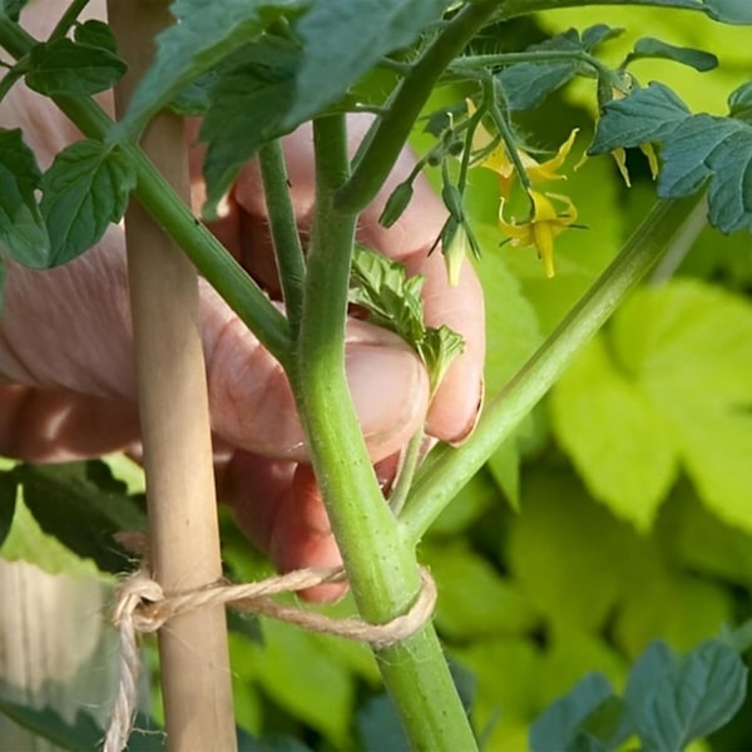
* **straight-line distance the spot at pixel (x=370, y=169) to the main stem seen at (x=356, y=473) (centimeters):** 9
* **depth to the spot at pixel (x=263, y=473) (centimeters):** 71
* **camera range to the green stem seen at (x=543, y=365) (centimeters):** 51
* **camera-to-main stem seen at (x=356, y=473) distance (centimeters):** 46
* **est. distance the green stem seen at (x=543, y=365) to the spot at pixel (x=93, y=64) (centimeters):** 16
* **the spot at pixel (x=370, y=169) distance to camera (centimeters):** 40
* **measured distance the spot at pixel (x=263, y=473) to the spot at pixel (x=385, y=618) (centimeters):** 24
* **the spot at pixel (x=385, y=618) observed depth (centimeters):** 48
